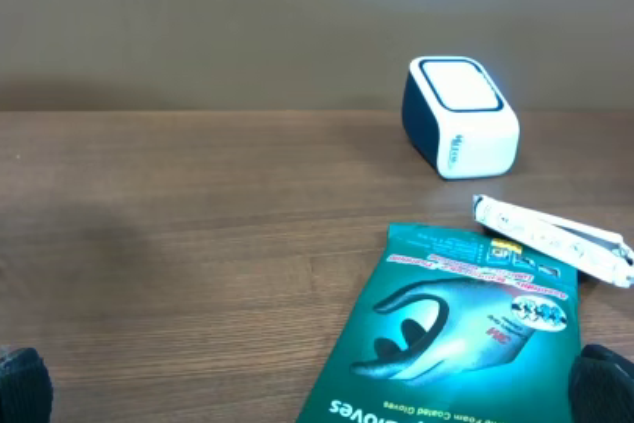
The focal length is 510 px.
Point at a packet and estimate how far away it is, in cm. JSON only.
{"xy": [439, 403], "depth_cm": 25.5}
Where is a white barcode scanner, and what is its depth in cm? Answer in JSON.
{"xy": [459, 118], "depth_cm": 47.9}
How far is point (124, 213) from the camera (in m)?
0.413
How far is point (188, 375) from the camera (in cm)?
28.6
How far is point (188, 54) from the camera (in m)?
0.563
